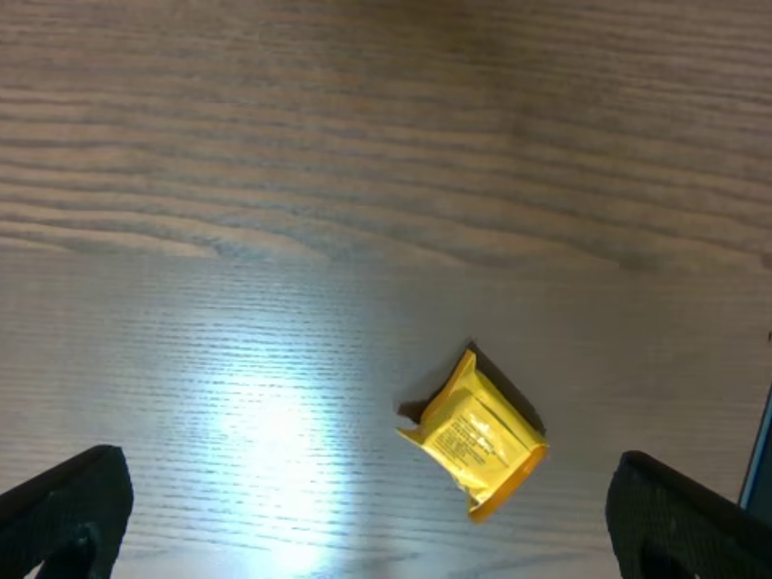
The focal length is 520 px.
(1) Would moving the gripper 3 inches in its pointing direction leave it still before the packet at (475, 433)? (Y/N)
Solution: Y.
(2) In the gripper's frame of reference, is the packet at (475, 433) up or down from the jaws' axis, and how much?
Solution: 4.6 inches down.
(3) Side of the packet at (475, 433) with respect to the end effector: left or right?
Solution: right
